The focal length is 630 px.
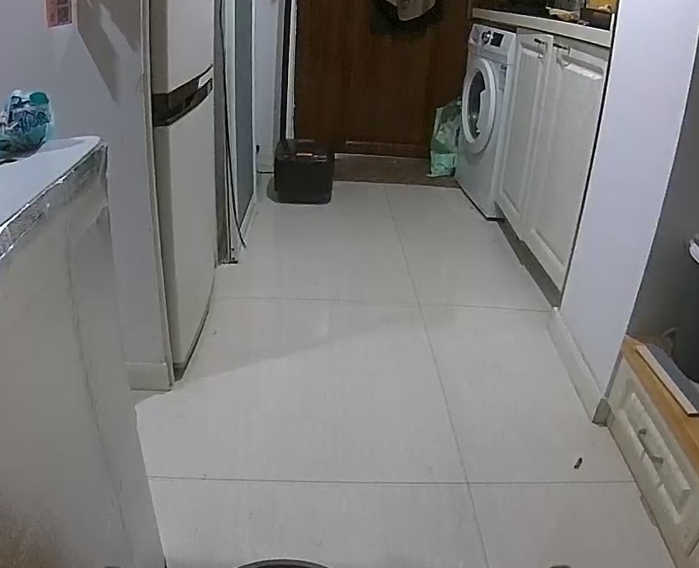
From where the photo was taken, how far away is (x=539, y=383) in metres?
1.631

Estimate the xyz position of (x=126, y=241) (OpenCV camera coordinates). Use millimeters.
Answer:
(-490, -108, 1338)

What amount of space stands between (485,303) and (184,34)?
1.250m

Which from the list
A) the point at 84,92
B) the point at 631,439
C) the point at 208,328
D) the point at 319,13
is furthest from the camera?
the point at 319,13

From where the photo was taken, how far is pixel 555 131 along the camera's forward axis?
1968mm

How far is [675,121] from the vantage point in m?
1.188

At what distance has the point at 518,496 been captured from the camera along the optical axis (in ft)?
4.095

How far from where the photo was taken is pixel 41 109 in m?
0.649

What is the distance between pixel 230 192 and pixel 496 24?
1474 mm

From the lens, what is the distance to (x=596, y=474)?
4.332ft

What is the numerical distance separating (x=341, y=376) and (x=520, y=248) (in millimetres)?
1148

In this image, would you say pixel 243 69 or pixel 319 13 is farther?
pixel 319 13

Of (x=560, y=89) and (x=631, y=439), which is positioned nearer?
(x=631, y=439)

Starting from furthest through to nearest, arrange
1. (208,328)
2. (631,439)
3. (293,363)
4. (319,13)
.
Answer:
(319,13) > (208,328) > (293,363) > (631,439)

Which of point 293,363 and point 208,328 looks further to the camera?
point 208,328

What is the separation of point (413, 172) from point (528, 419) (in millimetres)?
2029

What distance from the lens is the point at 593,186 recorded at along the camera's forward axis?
162.7 centimetres

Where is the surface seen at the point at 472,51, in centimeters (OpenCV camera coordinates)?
(57.7, -113.9, 285.3)

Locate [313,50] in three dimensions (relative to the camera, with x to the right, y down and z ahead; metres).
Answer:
(-0.180, -1.234, 3.140)

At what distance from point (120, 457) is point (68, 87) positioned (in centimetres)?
82.0

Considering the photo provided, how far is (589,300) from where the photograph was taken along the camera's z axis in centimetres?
161.8

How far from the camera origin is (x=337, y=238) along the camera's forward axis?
7.991ft

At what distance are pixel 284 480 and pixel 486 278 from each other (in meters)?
1.213
